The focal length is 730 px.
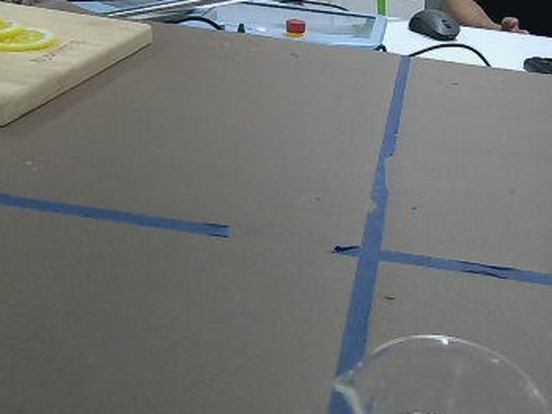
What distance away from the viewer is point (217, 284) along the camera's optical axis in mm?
330

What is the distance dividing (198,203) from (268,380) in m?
0.145

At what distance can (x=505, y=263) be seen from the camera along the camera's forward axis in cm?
36.2

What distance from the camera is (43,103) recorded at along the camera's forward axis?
0.510m

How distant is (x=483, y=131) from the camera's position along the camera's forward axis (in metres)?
0.533

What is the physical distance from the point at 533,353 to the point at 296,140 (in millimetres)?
236

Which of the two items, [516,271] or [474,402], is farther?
[516,271]

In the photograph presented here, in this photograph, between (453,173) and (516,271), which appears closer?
(516,271)

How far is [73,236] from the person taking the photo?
14.14 inches

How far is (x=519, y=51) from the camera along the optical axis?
3.945 ft

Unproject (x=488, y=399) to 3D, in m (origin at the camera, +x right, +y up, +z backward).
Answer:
(0.080, -0.072, -0.272)

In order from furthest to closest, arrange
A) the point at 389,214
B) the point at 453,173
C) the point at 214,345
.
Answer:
the point at 453,173
the point at 389,214
the point at 214,345

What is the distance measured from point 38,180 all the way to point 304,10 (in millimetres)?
873

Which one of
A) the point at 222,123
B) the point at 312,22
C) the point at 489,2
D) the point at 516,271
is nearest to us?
the point at 516,271

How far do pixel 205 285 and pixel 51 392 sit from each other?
0.083 m

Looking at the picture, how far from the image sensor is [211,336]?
0.975ft

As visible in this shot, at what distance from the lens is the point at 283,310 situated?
31.5 centimetres

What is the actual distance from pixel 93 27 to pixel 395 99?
0.881 ft

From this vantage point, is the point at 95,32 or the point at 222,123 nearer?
the point at 222,123

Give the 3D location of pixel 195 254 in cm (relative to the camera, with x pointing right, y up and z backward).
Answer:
(-3.7, -2.2, -35.2)

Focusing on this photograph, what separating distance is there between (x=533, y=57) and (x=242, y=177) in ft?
2.955

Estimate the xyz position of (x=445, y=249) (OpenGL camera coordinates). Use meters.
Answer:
(0.087, -0.022, -0.369)

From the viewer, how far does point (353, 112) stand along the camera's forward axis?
21.54 inches
